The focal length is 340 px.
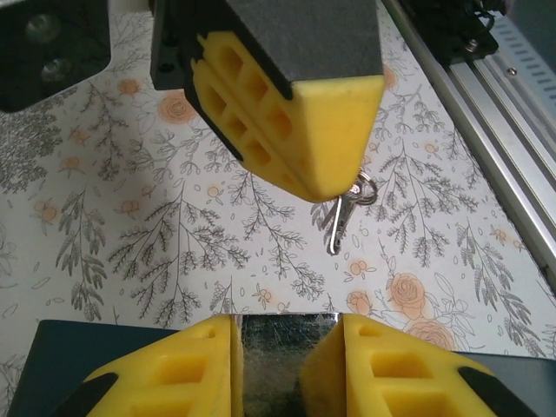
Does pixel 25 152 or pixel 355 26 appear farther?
pixel 25 152

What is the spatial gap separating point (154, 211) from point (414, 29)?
0.347 m

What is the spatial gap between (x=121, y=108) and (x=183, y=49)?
0.232m

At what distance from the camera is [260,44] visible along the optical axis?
0.290 feet

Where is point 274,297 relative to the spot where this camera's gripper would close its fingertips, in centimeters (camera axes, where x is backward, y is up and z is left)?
(-15.5, -3.1, 0.6)

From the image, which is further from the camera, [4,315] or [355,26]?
[4,315]

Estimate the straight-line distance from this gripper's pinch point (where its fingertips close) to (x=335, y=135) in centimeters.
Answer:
5.9

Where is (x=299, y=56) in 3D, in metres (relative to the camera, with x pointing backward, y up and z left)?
(-0.093, 0.042, -0.005)

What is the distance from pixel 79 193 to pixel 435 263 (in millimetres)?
293

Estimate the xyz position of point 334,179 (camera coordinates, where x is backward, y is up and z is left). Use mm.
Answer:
(-108, 9, -17)

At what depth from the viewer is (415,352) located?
0.230ft

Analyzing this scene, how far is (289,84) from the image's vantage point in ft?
0.295

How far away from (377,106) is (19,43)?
0.346 ft

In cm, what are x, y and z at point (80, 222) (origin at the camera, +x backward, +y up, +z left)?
(-26.4, -1.1, 15.8)

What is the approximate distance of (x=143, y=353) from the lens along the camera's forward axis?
71 millimetres

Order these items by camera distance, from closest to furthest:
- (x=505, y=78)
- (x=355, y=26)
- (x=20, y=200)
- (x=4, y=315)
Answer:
1. (x=355, y=26)
2. (x=4, y=315)
3. (x=20, y=200)
4. (x=505, y=78)

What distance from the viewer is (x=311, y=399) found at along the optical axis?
0.080 meters

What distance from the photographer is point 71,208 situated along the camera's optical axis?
0.269 meters

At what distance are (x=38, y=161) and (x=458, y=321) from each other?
0.362 m

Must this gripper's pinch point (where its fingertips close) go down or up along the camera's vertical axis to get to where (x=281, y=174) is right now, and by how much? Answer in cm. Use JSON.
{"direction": "up", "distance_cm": 4.6}

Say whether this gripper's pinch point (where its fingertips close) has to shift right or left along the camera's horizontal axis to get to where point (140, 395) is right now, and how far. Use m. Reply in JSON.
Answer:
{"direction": "left", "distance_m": 0.026}

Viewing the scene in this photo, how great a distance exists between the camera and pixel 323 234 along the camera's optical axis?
0.272 metres

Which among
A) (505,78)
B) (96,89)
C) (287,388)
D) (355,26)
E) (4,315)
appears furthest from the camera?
(505,78)

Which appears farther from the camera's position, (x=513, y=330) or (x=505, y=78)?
(x=505, y=78)

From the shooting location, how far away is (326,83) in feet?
0.309

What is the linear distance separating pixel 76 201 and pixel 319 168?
244mm

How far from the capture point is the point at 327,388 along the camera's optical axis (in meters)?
0.080
